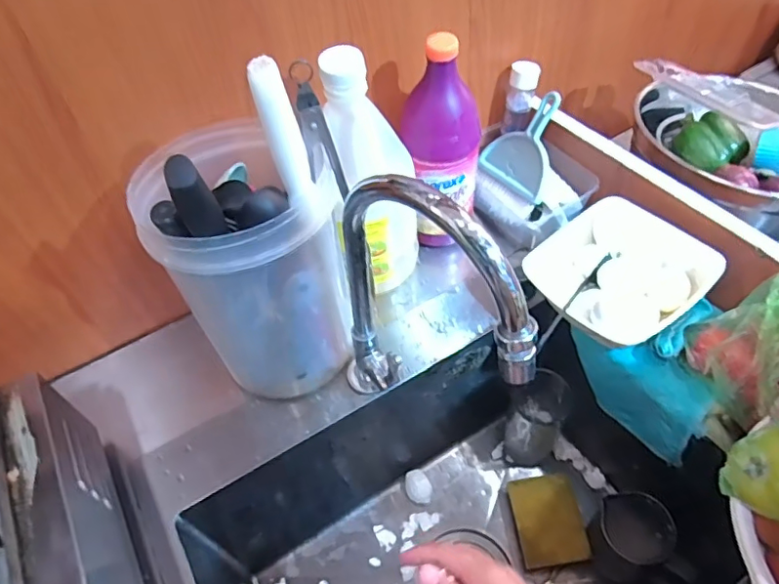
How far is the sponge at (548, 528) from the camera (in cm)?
65.9
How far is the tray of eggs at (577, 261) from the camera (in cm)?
57.6
